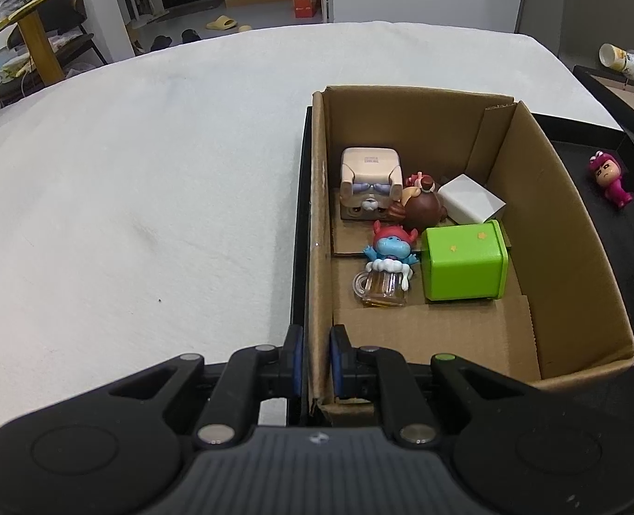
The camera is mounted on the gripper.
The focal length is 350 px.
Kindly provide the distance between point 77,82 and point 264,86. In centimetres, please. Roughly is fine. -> 52 cm
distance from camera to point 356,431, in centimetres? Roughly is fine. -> 6 cm
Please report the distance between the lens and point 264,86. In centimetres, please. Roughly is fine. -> 43 cm
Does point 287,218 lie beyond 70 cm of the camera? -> nope
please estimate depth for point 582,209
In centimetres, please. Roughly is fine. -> 15 cm
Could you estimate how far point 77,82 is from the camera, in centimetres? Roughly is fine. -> 56 cm
